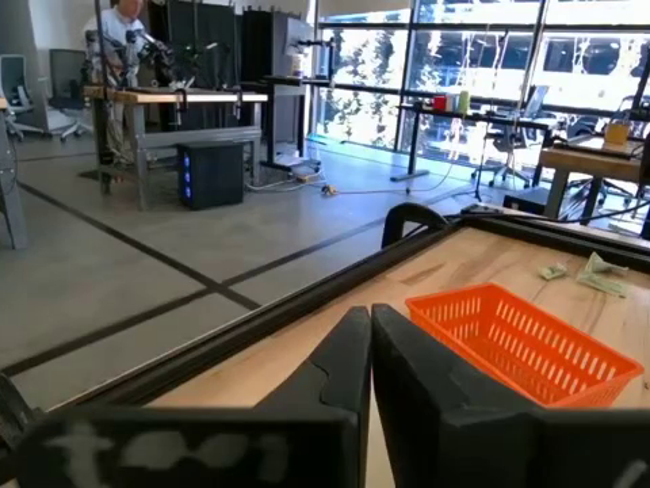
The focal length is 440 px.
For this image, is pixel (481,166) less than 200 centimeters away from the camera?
no
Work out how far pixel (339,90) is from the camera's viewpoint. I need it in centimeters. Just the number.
499.4
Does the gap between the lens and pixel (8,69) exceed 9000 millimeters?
no
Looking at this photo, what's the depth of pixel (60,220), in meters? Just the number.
2.966
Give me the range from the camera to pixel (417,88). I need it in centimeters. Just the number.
448.7
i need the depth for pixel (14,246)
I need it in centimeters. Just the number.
251.8
